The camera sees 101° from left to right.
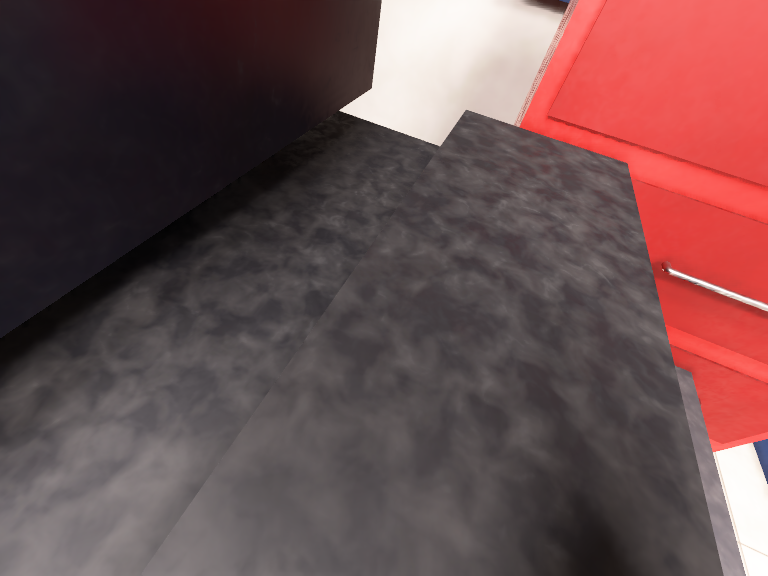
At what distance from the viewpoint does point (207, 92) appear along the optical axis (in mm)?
404

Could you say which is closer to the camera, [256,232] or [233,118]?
[233,118]

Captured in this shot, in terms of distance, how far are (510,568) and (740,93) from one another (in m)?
0.985

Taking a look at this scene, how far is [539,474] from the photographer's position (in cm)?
30.2

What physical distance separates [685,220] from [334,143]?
0.976m

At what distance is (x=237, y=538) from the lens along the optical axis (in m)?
0.240

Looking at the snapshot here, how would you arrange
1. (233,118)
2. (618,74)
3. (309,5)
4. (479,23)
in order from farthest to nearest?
(479,23) > (618,74) > (309,5) > (233,118)

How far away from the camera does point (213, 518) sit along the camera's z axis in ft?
0.804

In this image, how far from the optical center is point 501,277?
1.529ft

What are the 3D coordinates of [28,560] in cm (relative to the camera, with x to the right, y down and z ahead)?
(-33.9, 26.0, 30.5)

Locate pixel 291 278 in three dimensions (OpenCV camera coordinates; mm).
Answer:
(-165, -17, 570)

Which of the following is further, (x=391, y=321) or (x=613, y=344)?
(x=613, y=344)

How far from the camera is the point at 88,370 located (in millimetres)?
420

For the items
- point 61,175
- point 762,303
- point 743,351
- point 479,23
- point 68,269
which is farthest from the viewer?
point 479,23

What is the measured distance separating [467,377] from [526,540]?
0.145 metres

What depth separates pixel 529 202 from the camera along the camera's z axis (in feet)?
2.002

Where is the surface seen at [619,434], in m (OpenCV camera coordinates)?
(0.251, 0.156, 0.340)

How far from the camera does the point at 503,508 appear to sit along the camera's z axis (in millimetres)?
280

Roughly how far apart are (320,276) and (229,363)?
209 millimetres

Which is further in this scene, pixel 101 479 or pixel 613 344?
pixel 613 344

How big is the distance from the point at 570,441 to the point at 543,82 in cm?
82.9

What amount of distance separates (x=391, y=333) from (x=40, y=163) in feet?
1.193

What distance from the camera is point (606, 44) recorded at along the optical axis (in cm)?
69.0
